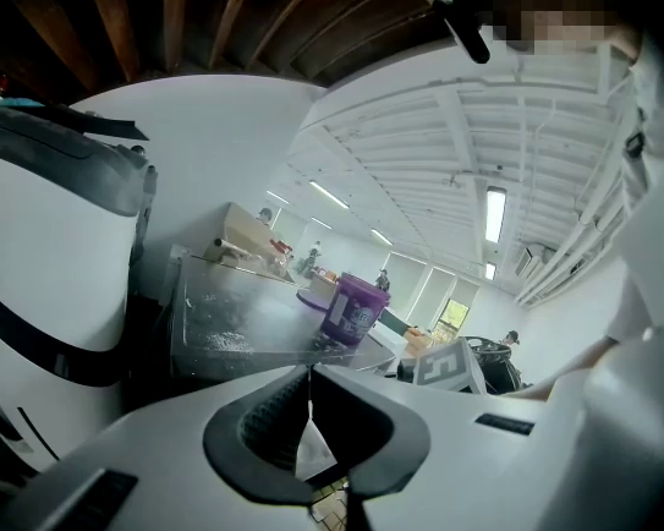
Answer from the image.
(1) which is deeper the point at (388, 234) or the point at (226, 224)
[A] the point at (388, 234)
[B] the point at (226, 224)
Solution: A
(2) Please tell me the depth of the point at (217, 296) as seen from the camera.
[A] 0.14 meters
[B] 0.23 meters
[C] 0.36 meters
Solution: C
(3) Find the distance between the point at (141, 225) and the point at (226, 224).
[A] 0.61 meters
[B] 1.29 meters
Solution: A
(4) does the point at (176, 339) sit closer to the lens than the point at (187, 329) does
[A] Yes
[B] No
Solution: A
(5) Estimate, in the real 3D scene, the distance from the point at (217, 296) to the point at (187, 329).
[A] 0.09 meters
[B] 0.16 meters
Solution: B
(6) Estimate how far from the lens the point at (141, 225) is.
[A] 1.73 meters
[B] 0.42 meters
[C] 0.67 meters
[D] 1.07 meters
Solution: C
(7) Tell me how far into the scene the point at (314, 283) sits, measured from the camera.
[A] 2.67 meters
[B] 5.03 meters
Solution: B
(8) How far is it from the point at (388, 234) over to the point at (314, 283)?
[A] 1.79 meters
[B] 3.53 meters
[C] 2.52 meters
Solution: C
